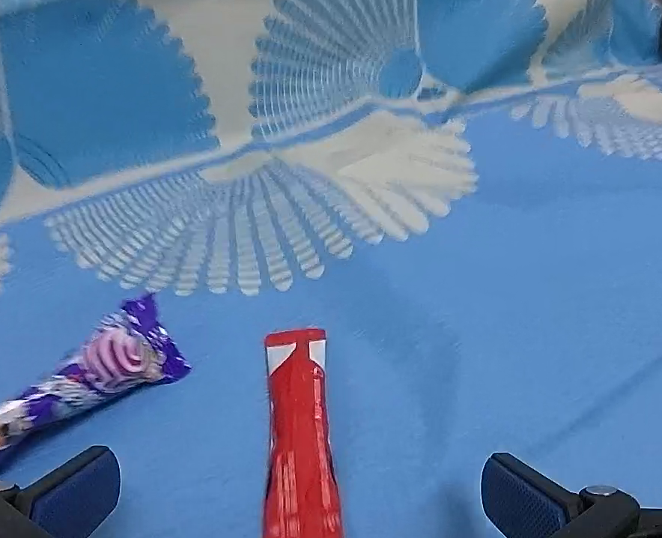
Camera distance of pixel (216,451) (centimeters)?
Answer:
about 17.3 cm
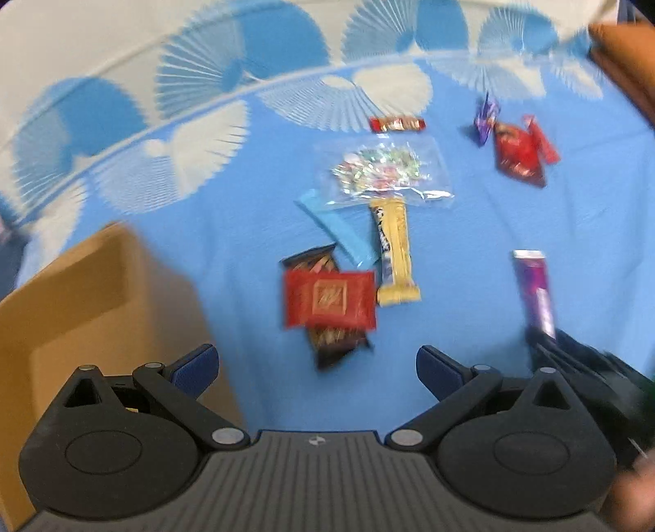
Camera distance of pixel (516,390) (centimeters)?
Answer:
about 7.7 cm
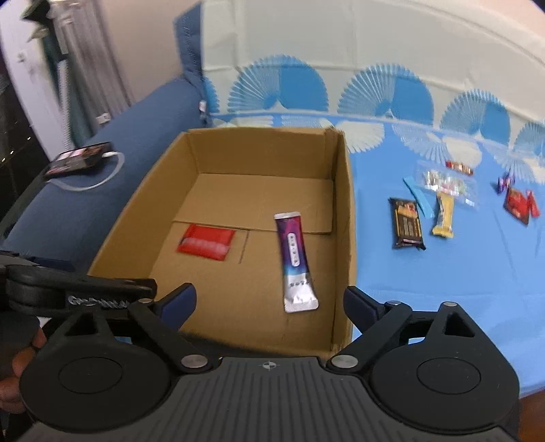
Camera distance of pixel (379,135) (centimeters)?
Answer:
about 57.1 cm
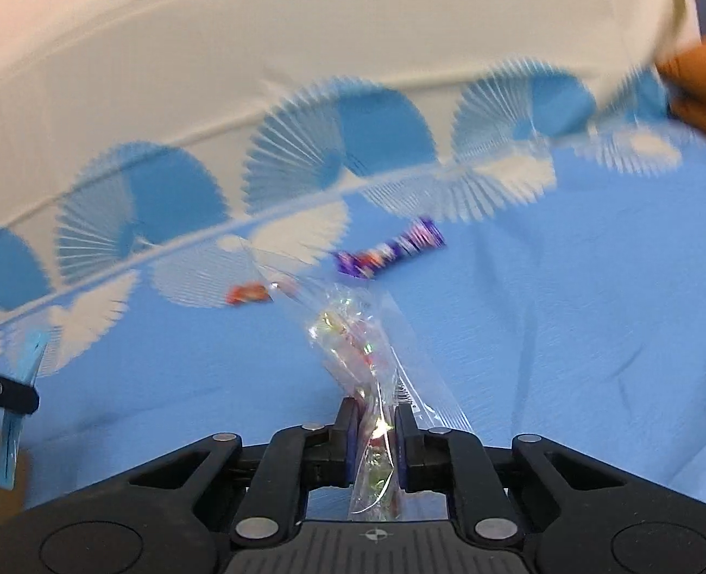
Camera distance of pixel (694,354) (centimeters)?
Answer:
about 22.5 cm
